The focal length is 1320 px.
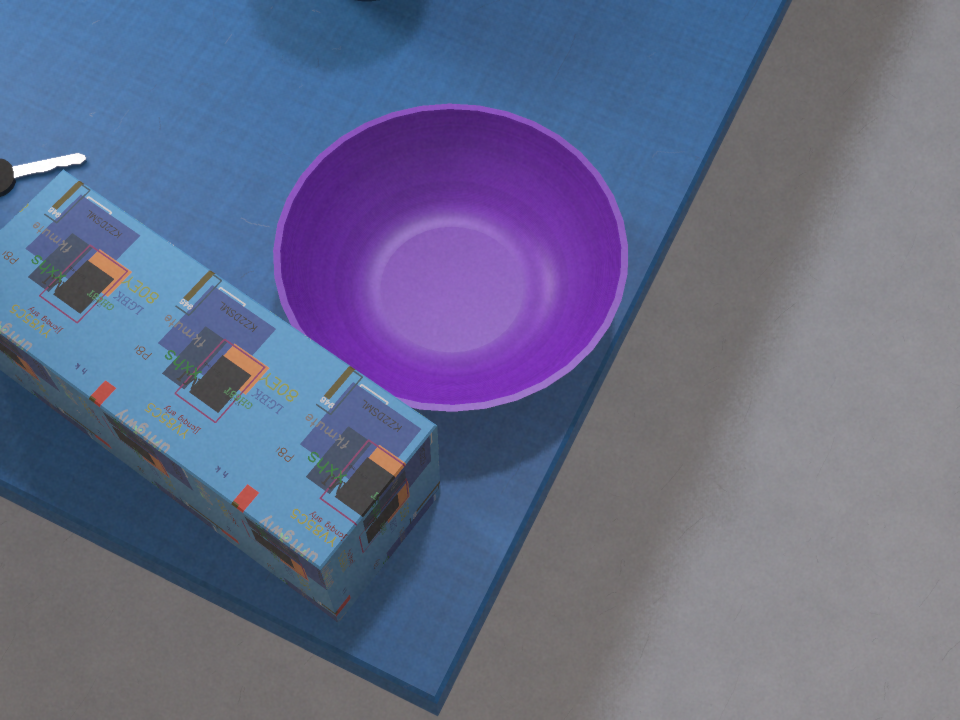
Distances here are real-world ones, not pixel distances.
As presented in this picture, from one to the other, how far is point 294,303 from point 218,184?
0.327ft

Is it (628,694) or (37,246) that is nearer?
(37,246)

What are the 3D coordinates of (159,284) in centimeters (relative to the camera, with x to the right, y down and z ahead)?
(-12.6, -3.0, 51.9)

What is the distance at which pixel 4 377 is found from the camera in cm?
58.4

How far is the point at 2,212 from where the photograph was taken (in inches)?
24.44

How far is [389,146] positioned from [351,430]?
168 millimetres

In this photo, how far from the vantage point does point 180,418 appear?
0.494m

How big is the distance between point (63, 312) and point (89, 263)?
2.3cm

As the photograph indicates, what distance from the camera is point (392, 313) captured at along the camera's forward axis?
1.953ft

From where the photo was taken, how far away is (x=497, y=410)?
58.0 cm

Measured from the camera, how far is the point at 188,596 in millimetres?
1258

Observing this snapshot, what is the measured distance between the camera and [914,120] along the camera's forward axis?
150.6cm

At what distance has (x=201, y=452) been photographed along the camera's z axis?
1.602 feet

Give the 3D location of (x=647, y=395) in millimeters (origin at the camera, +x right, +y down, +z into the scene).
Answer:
(172, 36, 1354)

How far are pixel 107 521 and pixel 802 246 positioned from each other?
40.57 inches

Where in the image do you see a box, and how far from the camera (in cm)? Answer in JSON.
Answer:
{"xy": [211, 395], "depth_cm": 49.8}

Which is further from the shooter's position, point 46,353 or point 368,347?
point 368,347

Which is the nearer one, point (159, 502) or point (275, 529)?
point (275, 529)
